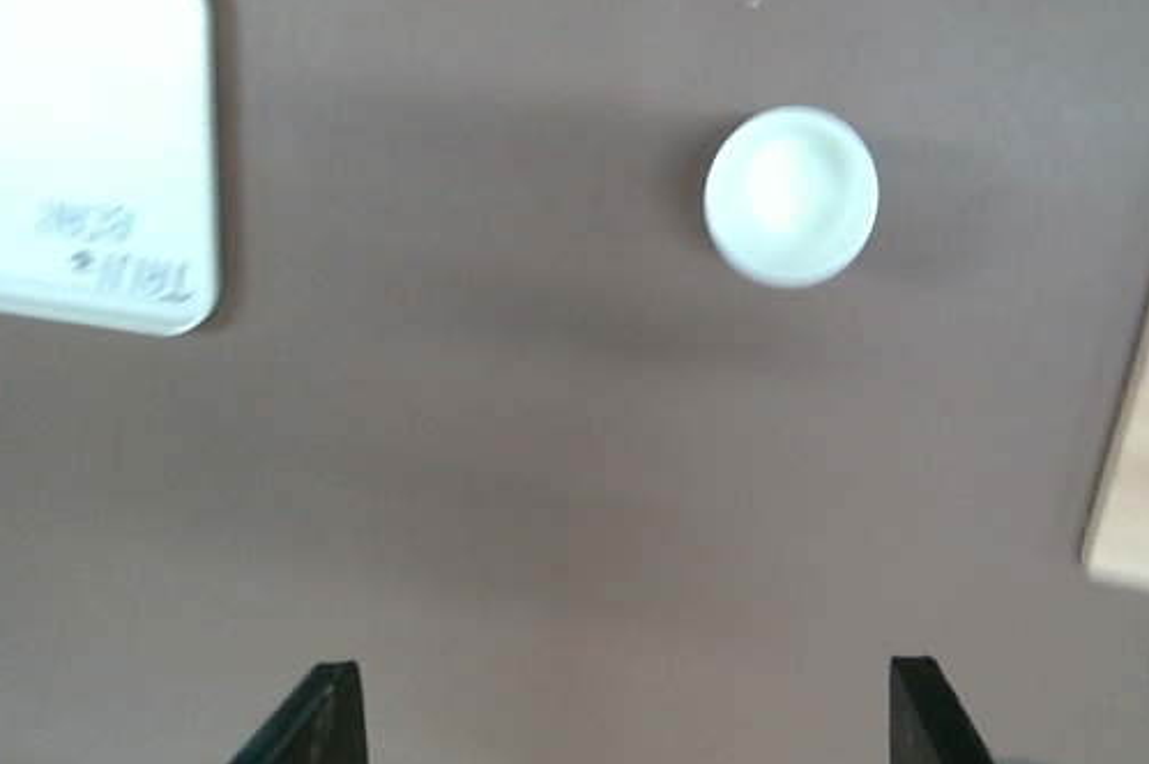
Can you tell how far the cup at [793, 194] is from the camera? (Unit: inches) Number only. Answer: 16.2
Teleop here, how wide is the cup at [793, 194] so I can set the jaws? (Unit: inches) Number only. Answer: 3.1
